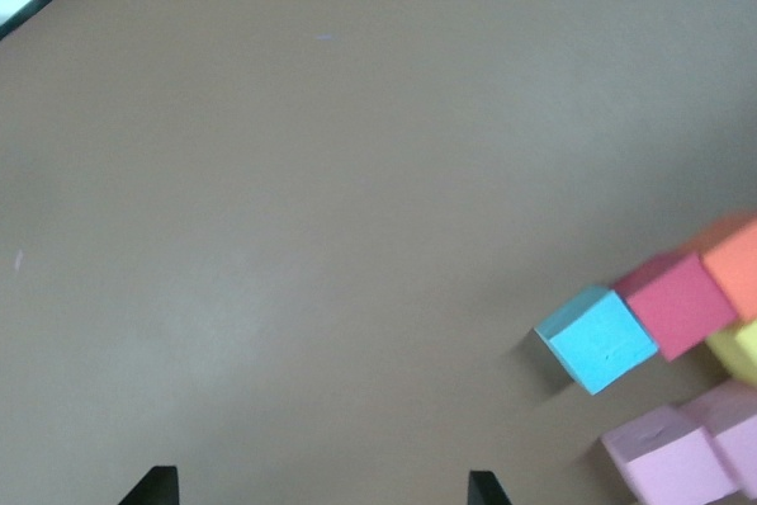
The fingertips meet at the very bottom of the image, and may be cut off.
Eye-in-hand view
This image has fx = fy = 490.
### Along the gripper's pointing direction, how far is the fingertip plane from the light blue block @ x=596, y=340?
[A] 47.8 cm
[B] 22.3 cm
[B]

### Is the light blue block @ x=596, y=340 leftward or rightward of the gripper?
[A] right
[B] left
[A]

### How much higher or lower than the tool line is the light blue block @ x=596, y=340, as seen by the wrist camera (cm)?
Up 1.9 cm

